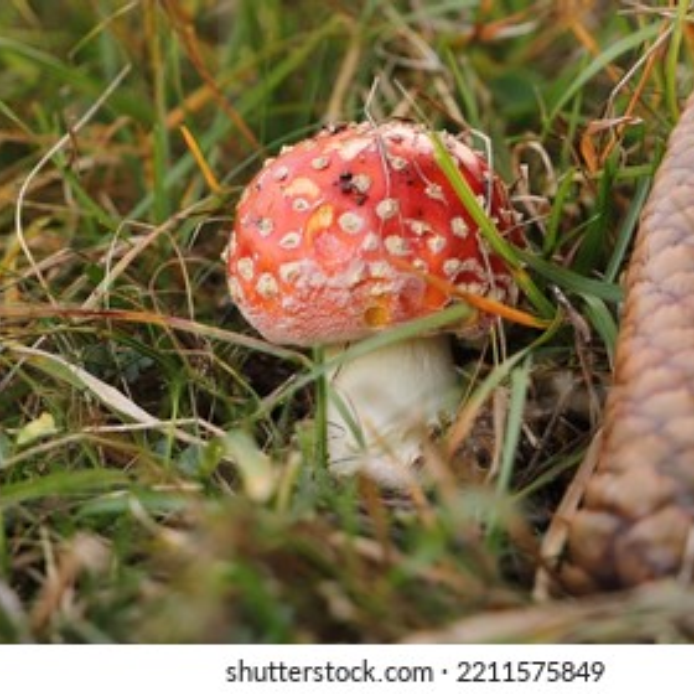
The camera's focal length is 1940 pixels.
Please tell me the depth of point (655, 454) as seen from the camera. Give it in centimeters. 32.5 centimetres
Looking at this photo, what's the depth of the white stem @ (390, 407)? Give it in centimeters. 40.6 centimetres
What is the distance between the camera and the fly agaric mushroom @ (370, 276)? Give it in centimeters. 37.4 centimetres
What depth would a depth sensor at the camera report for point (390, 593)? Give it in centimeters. 30.7 centimetres
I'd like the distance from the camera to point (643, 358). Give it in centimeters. 34.1 centimetres
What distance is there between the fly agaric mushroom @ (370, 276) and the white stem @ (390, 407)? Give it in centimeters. 4.2 centimetres
